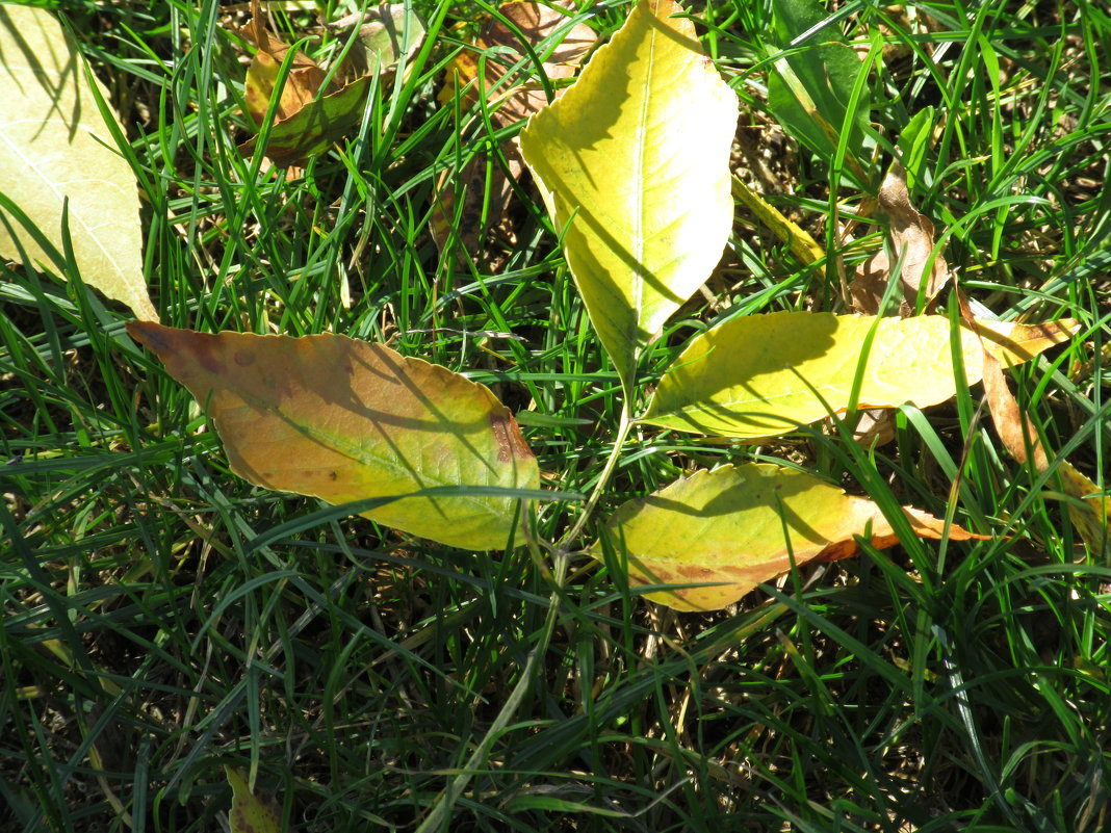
Please work out how wide the curled leaf at 904,249 is.
[A] 40 mm [B] 20 mm
Answer: [B]
Set the gripper width for the decaying leaf fragment at 358,427: how wide is it?
[A] 21 mm [B] 9 mm [C] 13 mm [D] 33 mm
Answer: [D]
How long would the decaying leaf fragment at 358,427 be if I held it up to a ruler?
[A] 87 mm [B] 55 mm [C] 35 mm
Answer: [A]
what depth is the curled leaf at 904,249 at
[A] 202 mm [B] 318 mm
Answer: [B]
Length of the fallen leaf at 826,369?
[A] 88 mm [B] 45 mm
Answer: [A]
